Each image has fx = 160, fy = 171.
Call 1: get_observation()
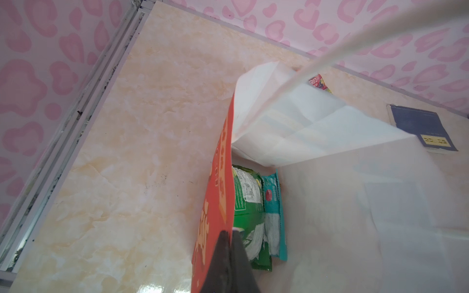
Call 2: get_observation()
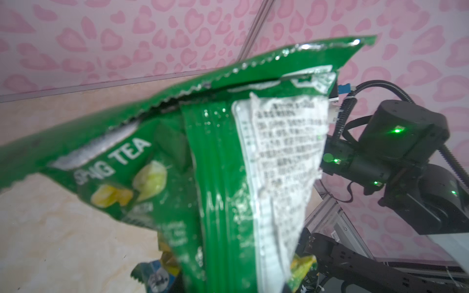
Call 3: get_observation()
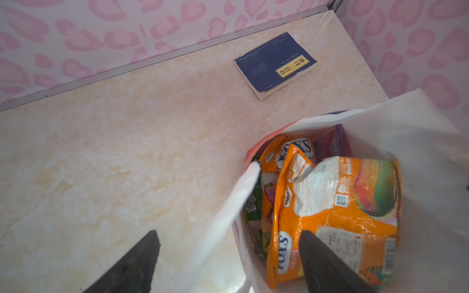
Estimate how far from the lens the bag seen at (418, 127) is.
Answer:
15.5 cm
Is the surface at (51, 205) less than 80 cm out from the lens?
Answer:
yes
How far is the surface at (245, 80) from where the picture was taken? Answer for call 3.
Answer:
44.5 cm
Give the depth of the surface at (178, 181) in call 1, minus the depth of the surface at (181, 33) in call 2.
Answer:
-24.1 cm
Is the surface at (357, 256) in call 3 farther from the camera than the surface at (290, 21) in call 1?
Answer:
no
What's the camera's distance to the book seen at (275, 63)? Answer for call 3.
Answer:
44.8 cm
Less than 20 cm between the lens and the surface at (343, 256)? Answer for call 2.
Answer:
no
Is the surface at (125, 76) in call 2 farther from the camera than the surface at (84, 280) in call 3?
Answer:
yes
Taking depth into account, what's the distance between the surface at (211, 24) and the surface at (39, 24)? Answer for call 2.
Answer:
46.7 cm
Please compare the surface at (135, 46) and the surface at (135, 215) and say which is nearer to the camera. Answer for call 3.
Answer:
the surface at (135, 215)
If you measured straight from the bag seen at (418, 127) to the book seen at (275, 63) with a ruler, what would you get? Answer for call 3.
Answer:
35.5 cm
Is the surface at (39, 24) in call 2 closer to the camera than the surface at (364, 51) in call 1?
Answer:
yes
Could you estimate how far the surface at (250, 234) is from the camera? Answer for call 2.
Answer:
5.3 cm
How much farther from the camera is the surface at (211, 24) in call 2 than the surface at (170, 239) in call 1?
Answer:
30.4 cm
